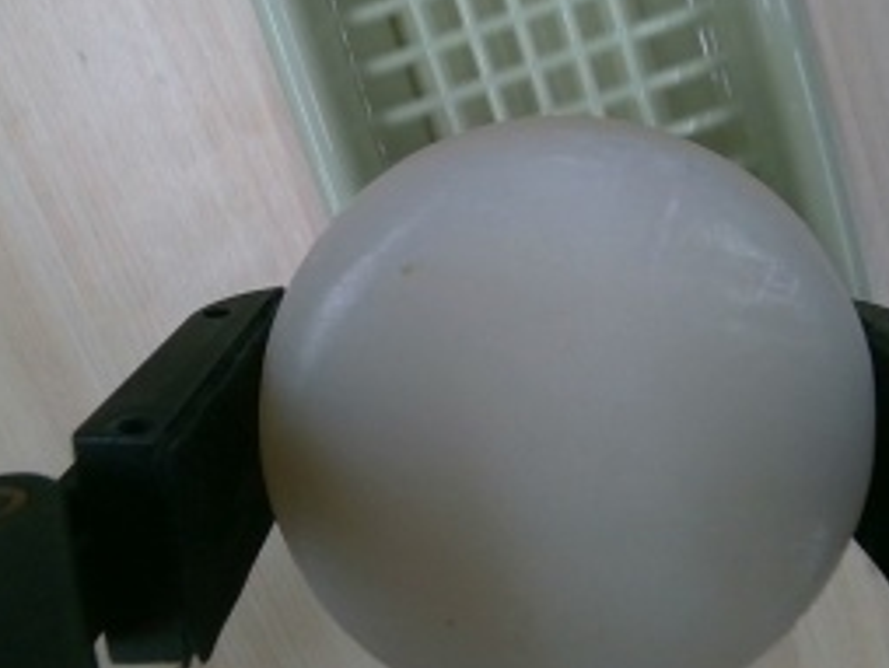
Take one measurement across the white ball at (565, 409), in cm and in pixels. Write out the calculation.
Real size: about 6.1 cm
Endpoints: (264, 409), (869, 409)
Size in the image = 869 - 264 = 605 px
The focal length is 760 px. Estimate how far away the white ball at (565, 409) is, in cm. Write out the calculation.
Distance = focal length * real size / size in the image = 760 * 6.1 / 605 = 7.7 cm
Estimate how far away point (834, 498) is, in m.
0.076
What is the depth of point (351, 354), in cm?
7.3
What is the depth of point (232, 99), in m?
0.161
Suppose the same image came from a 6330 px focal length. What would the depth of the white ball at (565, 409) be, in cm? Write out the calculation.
Distance = focal length * real size / size in the image = 6330 * 6.1 / 605 = 63.8 cm
